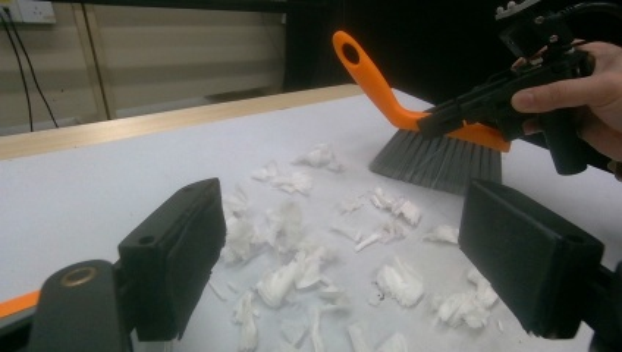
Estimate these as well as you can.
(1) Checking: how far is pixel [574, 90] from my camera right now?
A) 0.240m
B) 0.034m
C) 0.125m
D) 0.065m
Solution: A
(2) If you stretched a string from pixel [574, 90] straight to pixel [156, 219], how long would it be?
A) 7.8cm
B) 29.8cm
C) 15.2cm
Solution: B
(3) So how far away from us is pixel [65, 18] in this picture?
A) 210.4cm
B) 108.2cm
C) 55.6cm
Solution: B
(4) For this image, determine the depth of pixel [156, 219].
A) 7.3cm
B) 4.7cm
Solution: A
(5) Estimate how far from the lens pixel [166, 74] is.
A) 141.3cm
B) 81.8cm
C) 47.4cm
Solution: A
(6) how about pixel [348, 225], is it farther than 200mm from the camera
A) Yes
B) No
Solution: A
